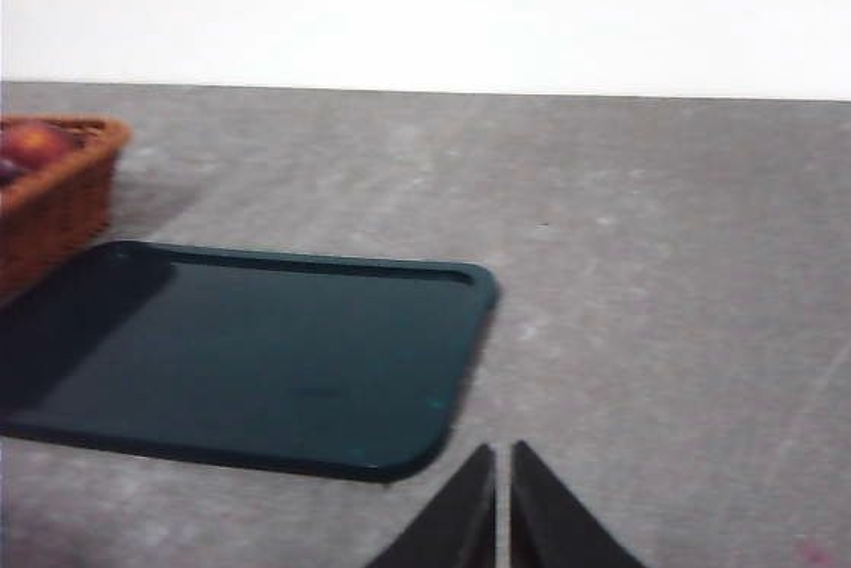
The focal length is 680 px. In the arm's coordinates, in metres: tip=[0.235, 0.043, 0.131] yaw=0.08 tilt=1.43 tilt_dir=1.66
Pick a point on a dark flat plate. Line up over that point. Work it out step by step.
Dark flat plate: pixel (261, 351)
Where the gripper would land: below the picture
Offset right in the picture ≈ -0.130 m
Offset up in the picture ≈ 0.196 m
Picture right, in the arm's axes = (cos(yaw), sin(yaw)) = (cos(0.08), sin(0.08)) = (0.997, 0.080)
Picture up, in the arm's axes = (-sin(yaw), cos(yaw)) = (-0.080, 0.997)
Move = offset right · picture right + offset up · picture up = -0.130 · (0.997, 0.080) + 0.196 · (-0.080, 0.997) = (-0.145, 0.185) m
New position = tip + move = (0.235, 0.043) + (-0.145, 0.185) = (0.090, 0.228) m
Distance to move = √((-0.145)² + 0.185²) = 0.235 m
Already lined up (within 0.02 m)? 0.235 ≥ 0.02, so no
